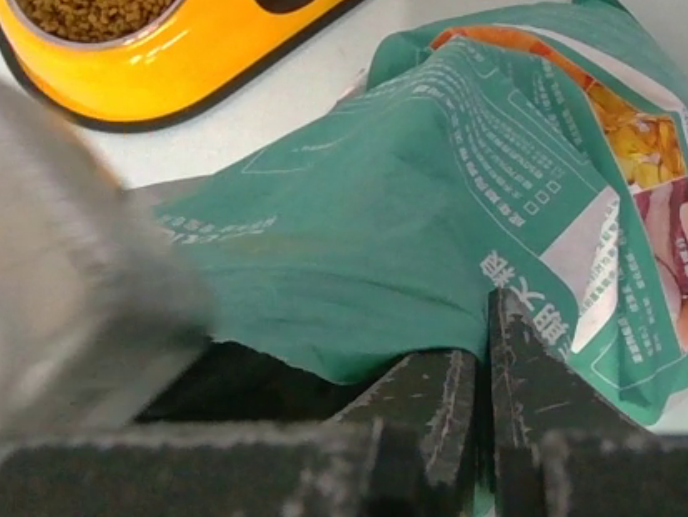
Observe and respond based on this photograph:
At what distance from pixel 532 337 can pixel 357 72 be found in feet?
1.275

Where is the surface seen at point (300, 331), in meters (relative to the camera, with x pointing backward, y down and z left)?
(-0.119, 0.011, 0.006)

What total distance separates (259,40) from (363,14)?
70mm

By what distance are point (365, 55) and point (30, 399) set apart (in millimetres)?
426

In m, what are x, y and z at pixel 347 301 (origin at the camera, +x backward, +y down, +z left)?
(-0.123, 0.007, -0.001)

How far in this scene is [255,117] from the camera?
488mm

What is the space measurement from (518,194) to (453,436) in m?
0.095

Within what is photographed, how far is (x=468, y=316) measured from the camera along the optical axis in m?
0.122

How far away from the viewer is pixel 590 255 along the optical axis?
0.166 metres

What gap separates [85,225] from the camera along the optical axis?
76 millimetres

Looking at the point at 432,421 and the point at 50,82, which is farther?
the point at 50,82

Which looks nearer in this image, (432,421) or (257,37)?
(432,421)

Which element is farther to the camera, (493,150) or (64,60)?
(64,60)

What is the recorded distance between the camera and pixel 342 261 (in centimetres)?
13.0

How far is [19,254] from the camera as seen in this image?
72 millimetres

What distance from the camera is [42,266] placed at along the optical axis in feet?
0.240

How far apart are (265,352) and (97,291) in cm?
4.4

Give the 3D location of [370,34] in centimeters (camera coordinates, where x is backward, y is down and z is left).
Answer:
(-47.4, -14.8, -1.9)

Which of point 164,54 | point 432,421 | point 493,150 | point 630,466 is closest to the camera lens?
point 630,466

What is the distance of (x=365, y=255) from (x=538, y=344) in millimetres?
38

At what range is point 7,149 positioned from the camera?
0.075 m

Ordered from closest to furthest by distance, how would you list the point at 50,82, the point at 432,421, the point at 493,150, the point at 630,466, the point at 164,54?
the point at 630,466
the point at 432,421
the point at 493,150
the point at 164,54
the point at 50,82

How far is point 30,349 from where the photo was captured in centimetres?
7.4
